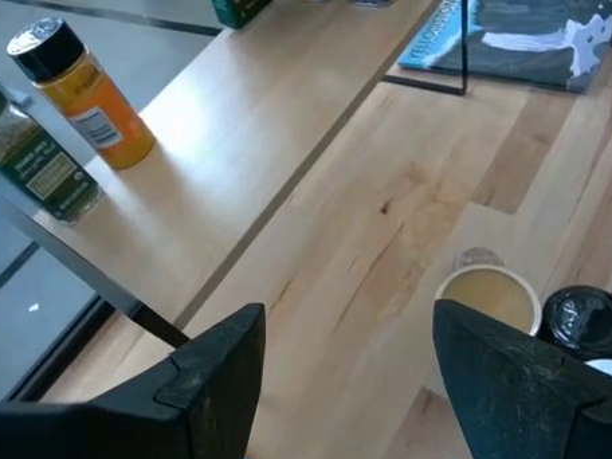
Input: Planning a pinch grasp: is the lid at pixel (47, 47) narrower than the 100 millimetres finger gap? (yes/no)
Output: Yes.
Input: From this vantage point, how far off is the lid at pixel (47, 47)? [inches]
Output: 11.4
